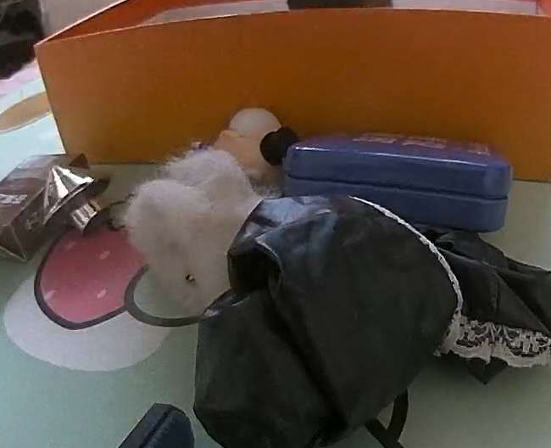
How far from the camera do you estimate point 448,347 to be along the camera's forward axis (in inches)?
4.11

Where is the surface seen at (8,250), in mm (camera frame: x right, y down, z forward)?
(-111, 9, 195)

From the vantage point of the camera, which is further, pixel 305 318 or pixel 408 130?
pixel 408 130

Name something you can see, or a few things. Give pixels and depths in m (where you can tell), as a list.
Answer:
- brown packet [25, 210]: 0.198 m
- white fluffy toy [194, 218]: 0.135 m
- orange box [313, 82]: 0.195 m
- small doll [253, 129]: 0.190 m
- crumpled black lace-trimmed cloth [347, 311]
- blue case [397, 184]: 0.138 m

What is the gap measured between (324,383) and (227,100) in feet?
0.50

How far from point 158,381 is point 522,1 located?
26.1 centimetres

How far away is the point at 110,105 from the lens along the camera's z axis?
24.3cm

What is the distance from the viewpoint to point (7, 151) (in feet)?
1.03

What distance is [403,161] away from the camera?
136mm

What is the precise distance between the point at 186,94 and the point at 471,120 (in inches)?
4.77

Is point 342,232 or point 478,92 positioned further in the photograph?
point 478,92

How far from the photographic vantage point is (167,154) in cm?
24.5

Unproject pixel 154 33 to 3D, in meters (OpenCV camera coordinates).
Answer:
(-0.055, -0.081, 0.212)

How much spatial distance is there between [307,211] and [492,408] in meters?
0.07

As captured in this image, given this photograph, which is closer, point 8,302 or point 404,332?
point 404,332

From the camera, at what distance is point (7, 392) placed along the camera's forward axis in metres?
0.15

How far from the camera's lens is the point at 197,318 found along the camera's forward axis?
15.8cm

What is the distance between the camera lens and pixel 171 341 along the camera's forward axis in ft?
0.50
